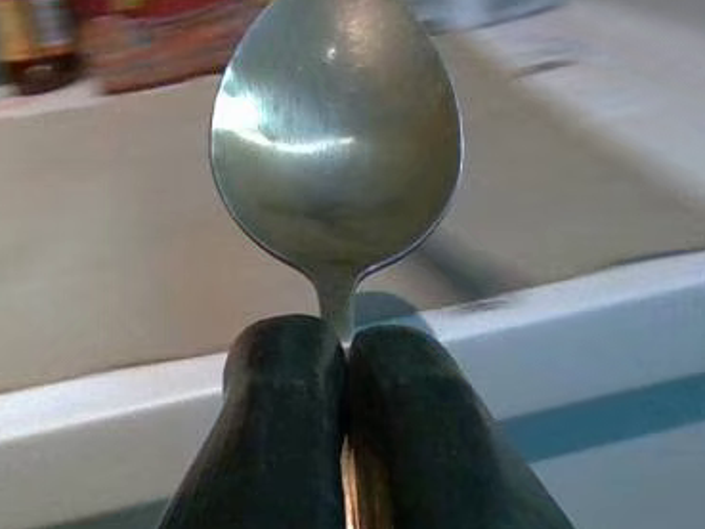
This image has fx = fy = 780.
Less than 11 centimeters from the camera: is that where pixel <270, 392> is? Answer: Yes
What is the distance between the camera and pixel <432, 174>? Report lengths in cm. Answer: 13.0 centimeters
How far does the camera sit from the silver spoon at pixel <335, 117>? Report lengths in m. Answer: 0.133 meters
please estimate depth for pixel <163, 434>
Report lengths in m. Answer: 0.200 meters
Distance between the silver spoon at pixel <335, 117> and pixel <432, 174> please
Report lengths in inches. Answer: 0.8 inches
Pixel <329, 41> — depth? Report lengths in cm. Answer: 13.6 centimeters
